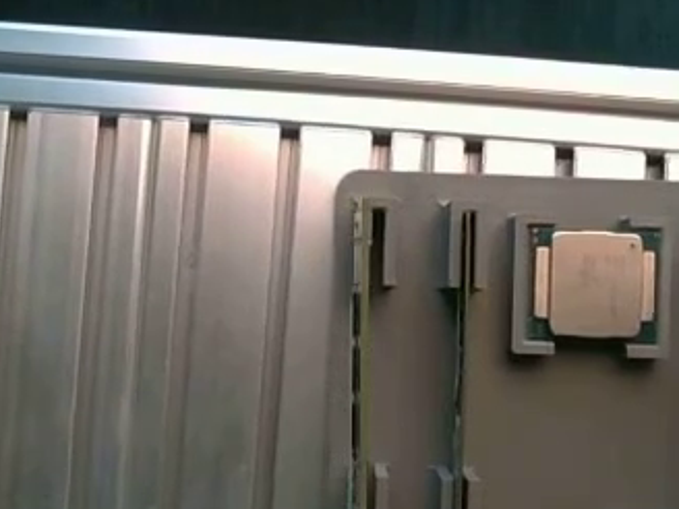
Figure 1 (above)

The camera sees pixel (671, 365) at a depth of 34.5 centimeters.
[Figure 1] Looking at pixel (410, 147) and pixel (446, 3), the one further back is pixel (446, 3).
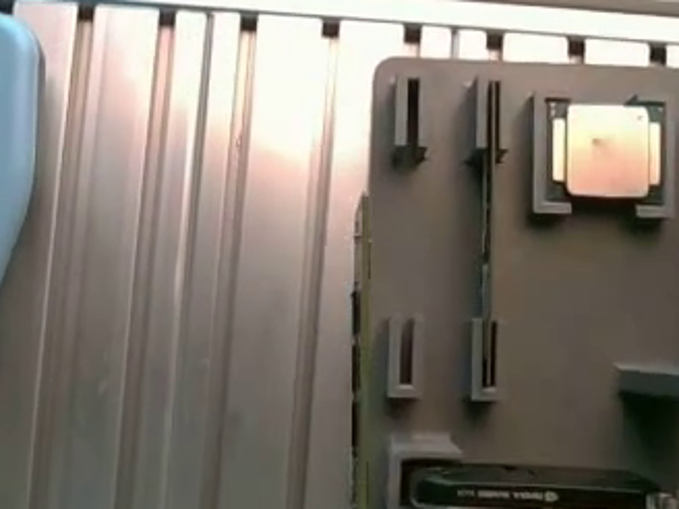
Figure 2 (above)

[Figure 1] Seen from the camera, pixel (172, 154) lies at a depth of 35.7 centimeters.
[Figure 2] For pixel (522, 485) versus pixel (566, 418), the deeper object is pixel (566, 418).
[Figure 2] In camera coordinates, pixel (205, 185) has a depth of 39.0 centimeters.
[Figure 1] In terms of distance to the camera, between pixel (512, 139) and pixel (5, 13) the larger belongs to pixel (5, 13).
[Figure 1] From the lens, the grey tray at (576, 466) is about 34.1 centimeters away.
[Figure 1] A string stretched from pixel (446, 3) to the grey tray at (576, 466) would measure 101.9 centimeters.
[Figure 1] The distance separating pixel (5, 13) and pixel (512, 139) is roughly 108.2 centimeters.
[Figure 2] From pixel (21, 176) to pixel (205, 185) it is 8.4 centimeters.
